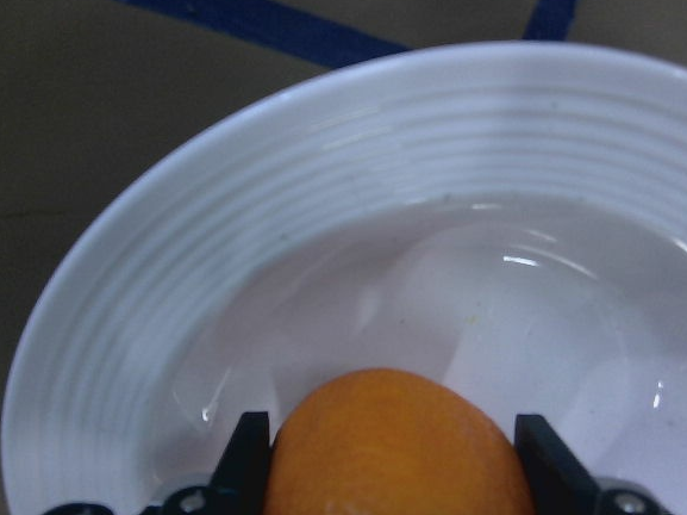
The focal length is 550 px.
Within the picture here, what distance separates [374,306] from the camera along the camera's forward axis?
15.3 centimetres

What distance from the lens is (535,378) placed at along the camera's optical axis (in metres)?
0.17

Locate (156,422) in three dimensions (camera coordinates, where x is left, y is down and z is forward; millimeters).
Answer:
(49, 43, 145)

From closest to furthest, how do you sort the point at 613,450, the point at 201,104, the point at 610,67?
the point at 610,67 → the point at 201,104 → the point at 613,450

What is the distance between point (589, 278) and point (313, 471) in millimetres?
87

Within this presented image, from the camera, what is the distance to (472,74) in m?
0.10

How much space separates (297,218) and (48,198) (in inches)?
2.78

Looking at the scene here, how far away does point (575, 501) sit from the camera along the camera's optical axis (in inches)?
4.46

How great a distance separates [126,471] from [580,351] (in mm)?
130

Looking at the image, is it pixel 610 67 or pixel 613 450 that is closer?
pixel 610 67

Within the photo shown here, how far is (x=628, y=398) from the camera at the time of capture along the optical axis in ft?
0.54

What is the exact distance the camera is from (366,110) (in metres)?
0.11

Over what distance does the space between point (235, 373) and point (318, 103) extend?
0.09 m

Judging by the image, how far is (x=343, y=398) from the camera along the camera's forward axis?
13.5cm

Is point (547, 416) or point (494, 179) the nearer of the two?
point (494, 179)

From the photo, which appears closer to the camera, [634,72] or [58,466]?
[634,72]

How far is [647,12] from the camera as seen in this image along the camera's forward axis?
0.433ft

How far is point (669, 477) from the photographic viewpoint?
0.545 ft

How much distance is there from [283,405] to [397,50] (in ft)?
0.34

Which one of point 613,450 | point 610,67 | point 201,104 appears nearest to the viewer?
point 610,67

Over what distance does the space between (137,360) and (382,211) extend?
0.222 feet

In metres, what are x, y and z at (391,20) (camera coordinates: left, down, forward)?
(-0.011, -0.056, 0.130)

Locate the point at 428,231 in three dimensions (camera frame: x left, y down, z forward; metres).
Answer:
(-0.021, -0.006, 0.138)
